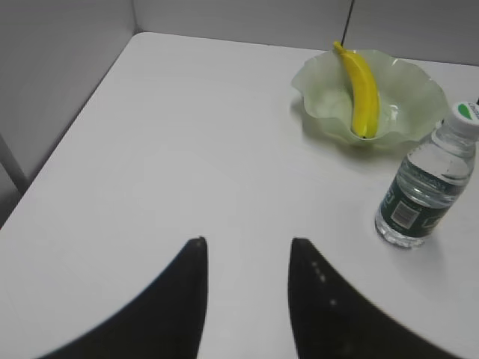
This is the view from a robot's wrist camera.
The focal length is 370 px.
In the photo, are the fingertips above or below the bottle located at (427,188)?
below
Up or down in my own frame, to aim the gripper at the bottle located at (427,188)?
down
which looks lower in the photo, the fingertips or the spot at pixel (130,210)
the fingertips
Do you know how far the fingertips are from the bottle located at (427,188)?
276 mm
